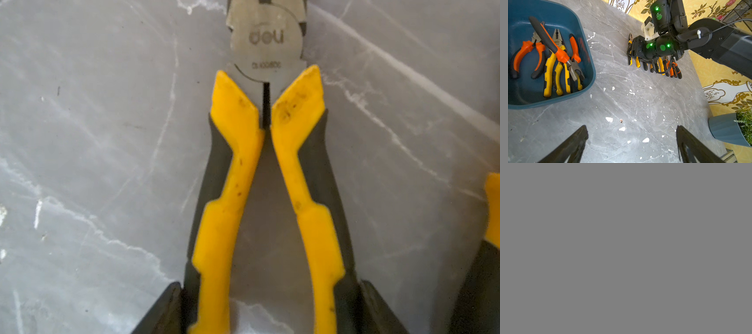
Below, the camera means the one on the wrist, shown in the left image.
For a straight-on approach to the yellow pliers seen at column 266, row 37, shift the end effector 0.0 centimeters to the right and 7.2 centimeters up.
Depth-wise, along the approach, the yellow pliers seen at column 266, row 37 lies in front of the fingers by 2.5 centimeters.
